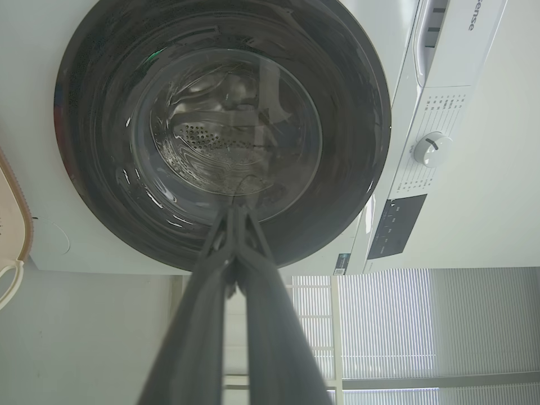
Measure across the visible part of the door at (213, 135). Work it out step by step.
Real size ≈ 48.5 cm
Edges: (55, 135), (388, 135)
Size in the image = 388 − 55 = 333 px
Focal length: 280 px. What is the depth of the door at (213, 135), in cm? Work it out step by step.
Depth = focal length × real size / size in the image = 280 × 48.5 / 333 = 40.8 cm
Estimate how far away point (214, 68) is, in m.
0.404
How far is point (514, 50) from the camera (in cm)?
37.6
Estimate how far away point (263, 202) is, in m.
0.514
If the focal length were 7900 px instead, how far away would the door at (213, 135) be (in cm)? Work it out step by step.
Depth = focal length × real size / size in the image = 7900 × 48.5 / 333 = 1150.6 cm
